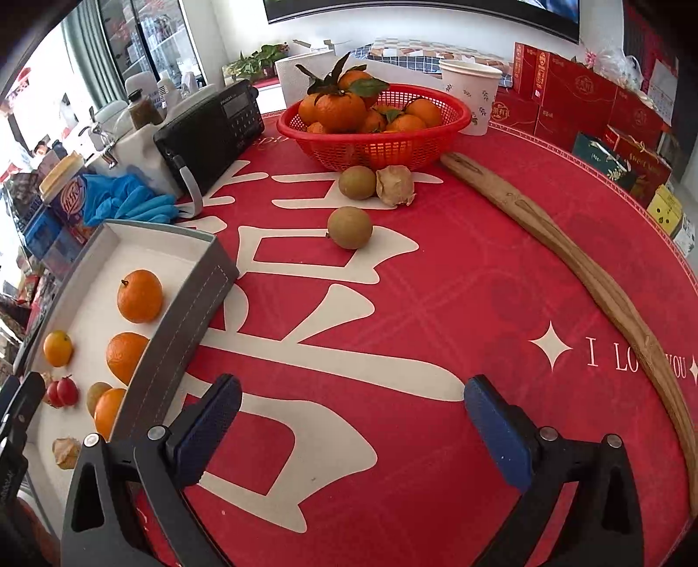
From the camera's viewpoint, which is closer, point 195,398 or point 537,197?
point 195,398

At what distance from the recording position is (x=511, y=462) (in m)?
0.06

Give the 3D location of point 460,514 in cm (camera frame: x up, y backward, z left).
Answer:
(-9.3, -8.1, -4.7)

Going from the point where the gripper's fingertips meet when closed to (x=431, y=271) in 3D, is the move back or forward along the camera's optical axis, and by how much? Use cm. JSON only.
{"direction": "forward", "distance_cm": 2.0}

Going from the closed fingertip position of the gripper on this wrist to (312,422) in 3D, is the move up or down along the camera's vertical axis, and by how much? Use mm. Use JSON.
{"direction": "down", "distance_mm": 20}

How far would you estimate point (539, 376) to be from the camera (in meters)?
0.11

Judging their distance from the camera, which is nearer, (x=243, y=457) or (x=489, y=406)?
(x=489, y=406)

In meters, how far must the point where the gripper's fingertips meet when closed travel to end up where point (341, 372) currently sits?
0.008

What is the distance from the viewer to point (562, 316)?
12.2 centimetres

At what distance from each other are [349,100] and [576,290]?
21.1 centimetres

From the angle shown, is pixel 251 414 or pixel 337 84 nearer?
pixel 251 414

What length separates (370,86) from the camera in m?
0.18

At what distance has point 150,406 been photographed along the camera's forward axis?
0.11 m

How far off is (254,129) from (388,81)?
0.18m

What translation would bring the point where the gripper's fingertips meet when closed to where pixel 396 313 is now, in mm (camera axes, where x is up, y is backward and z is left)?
(29, -8, -22)

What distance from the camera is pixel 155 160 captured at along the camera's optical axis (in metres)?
0.19

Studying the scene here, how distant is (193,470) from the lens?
6.1 centimetres

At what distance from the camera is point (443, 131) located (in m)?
0.15

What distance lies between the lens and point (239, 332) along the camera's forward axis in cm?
14.3

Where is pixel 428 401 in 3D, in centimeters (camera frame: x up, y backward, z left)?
(-4.6, -11.2, -3.5)

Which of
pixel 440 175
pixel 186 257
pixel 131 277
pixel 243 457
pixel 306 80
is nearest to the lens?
pixel 243 457

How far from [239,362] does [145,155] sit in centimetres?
23.3

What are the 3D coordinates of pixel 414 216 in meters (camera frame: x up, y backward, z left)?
(0.056, -0.175, -0.043)

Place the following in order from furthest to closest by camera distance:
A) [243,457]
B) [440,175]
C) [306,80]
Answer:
[306,80]
[440,175]
[243,457]

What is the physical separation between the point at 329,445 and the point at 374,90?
254 mm

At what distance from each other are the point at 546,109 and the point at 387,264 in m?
1.28

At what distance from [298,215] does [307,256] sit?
0.144 ft
